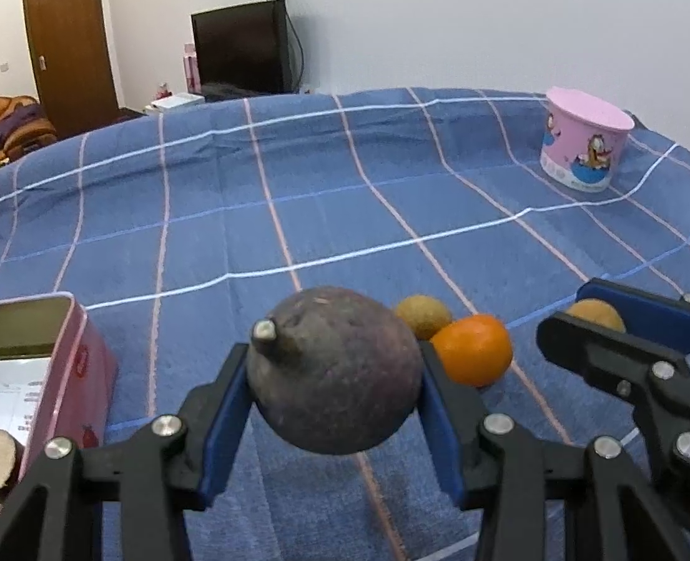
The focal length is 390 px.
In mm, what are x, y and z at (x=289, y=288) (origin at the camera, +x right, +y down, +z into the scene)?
(-33, 5, 229)

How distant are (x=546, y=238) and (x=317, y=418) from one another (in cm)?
24.0

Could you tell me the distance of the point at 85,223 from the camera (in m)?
0.28

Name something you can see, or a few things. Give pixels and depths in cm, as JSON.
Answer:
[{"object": "glossy orange", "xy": [472, 350], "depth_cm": 15.8}, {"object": "small greenish fruit", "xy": [422, 316], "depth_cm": 18.2}, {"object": "open pink tin", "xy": [85, 366], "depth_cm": 14.5}]

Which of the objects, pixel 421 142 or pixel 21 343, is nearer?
pixel 21 343

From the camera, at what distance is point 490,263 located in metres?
0.24

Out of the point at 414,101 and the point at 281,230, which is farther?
the point at 414,101

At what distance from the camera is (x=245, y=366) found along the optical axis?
104 millimetres

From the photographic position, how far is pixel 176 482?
64mm

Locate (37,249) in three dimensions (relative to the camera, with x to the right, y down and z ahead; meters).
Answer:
(-0.276, -0.023, 0.260)

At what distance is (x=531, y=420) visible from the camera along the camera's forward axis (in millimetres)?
155

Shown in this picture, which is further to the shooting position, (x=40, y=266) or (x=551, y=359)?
(x=40, y=266)

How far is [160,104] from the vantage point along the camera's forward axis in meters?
1.82

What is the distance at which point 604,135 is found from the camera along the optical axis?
0.29 metres

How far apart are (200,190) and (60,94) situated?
4199 mm

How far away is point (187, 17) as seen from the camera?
188.7cm

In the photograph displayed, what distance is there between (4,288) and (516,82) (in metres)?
1.20

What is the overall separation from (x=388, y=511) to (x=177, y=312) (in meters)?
0.16
